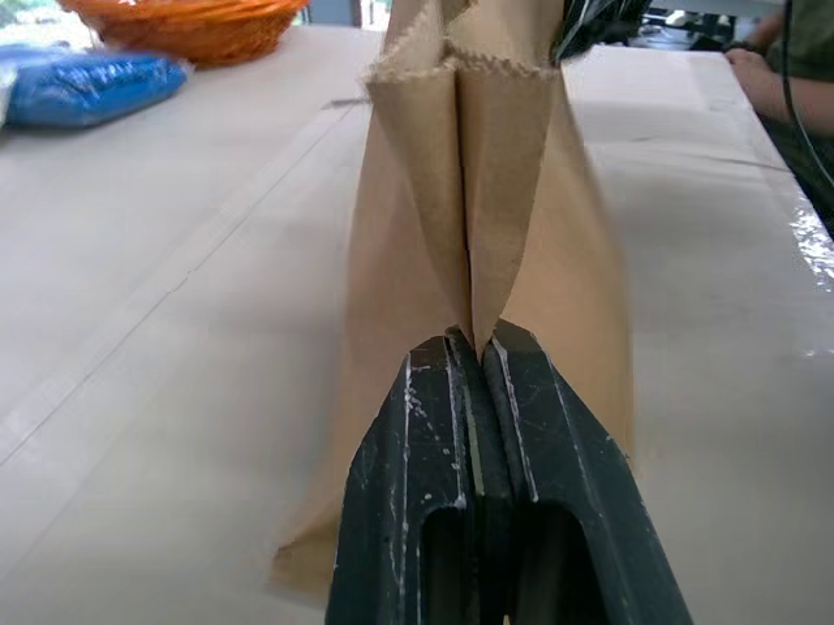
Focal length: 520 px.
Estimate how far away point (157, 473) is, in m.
0.196
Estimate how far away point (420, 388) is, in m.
0.069
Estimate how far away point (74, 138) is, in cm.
43.5
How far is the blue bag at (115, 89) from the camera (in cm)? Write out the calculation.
Physical span ~ 13.3 cm
Edges: (13, 84), (174, 92)
Span in the image = sqrt((174 - 13)**2 + (92 - 84)**2) = 161 px
Distance = focal length * physical span / span in the image = 520 * 13.3 / 161 = 43.0 cm
